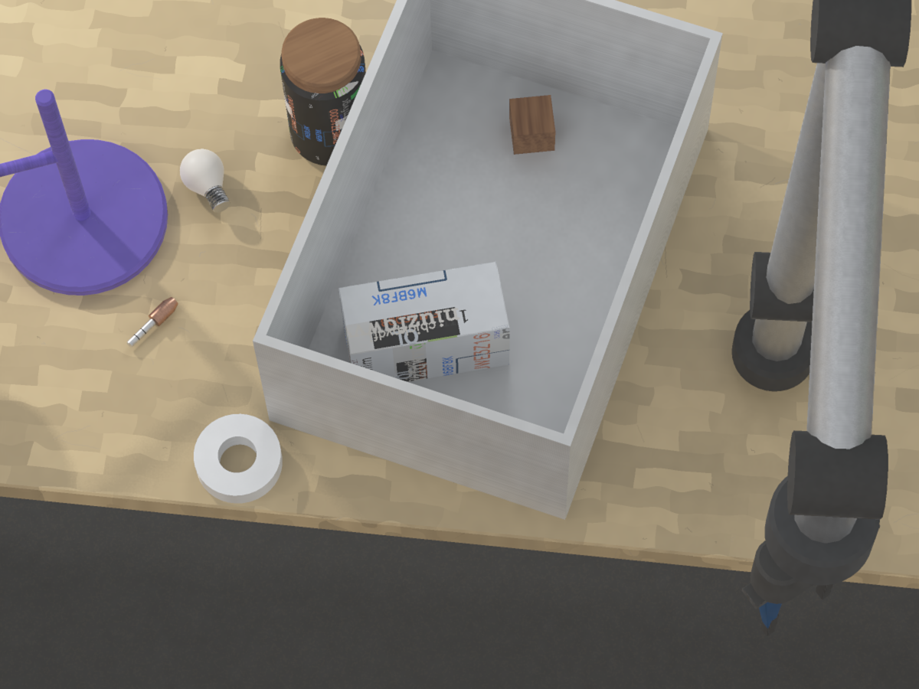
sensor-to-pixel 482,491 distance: 7.4 ft.
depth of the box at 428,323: 7.3 ft.
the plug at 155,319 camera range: 7.6 ft.
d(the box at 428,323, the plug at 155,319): 0.8 ft.
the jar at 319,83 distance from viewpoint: 7.4 ft.
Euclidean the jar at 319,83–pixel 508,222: 0.7 ft.
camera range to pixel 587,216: 7.7 ft.
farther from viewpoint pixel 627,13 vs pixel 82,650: Pixel 82,650.
